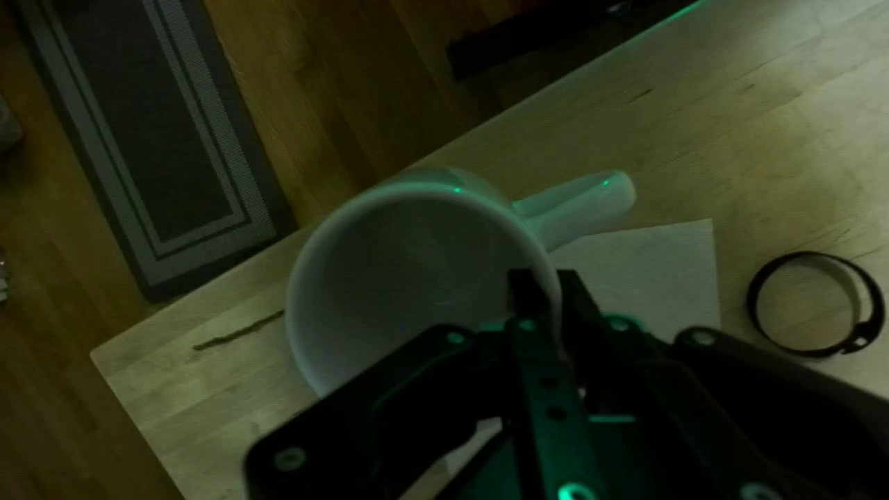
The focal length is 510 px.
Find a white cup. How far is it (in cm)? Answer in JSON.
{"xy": [408, 255], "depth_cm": 20.4}
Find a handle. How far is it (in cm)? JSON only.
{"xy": [578, 207], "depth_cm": 17.5}
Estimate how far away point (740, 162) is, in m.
0.28
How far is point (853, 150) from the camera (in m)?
0.27
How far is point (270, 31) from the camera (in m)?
1.19
